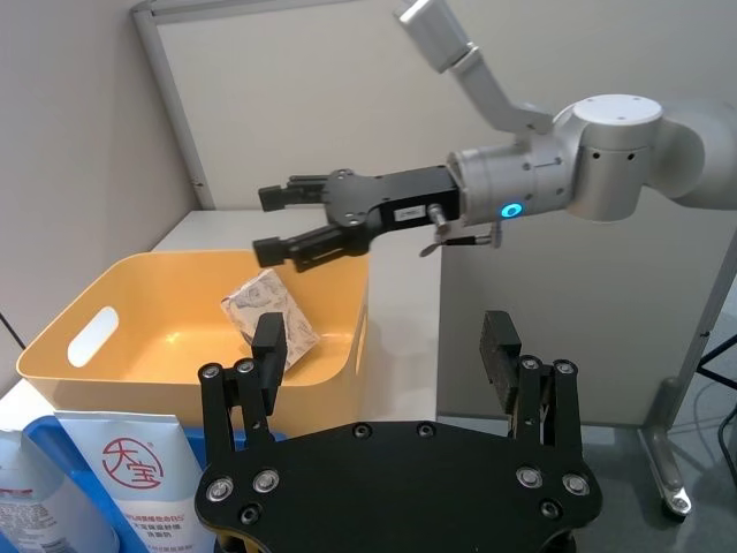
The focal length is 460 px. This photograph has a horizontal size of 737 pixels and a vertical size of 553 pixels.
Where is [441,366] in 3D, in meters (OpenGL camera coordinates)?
(0.201, -0.242, -1.230)

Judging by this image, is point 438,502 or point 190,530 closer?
point 438,502

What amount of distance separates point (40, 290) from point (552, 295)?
3.190 ft

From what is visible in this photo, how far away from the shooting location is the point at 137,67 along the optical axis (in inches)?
28.71

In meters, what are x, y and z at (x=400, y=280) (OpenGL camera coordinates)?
(0.050, -0.005, -0.704)

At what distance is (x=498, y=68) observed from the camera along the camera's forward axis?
76.4 cm

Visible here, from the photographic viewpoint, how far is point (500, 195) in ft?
0.998

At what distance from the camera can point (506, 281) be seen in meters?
1.039

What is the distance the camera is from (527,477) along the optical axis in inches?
4.41

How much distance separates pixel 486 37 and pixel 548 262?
48.9cm

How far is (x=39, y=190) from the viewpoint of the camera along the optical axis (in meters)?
0.541

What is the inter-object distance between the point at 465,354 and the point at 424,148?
22.80 inches

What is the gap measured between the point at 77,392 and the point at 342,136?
635 millimetres

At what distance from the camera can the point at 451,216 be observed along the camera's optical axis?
32.1cm

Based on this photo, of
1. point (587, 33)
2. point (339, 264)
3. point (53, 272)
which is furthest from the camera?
point (587, 33)

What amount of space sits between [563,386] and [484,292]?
0.938 metres

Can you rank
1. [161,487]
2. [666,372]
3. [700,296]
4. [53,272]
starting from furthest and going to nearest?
1. [666,372]
2. [700,296]
3. [53,272]
4. [161,487]

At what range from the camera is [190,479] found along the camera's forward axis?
0.265 metres

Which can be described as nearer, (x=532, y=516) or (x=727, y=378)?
(x=532, y=516)

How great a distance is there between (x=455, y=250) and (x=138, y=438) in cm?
82.6

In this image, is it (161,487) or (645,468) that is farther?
(645,468)

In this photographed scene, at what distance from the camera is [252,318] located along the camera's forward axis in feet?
1.492

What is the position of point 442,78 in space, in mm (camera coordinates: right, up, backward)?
(130, 343, -779)
